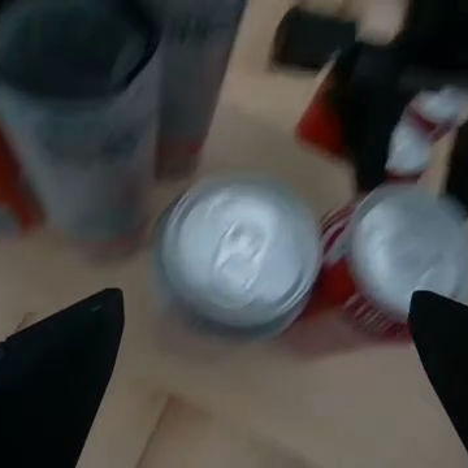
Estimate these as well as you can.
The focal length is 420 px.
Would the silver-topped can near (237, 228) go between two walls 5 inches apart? yep
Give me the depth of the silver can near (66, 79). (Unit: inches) 4.7 inches
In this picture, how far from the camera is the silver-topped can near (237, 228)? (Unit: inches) 5.9 inches
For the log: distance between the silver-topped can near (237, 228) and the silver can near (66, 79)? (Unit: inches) 2.8 inches
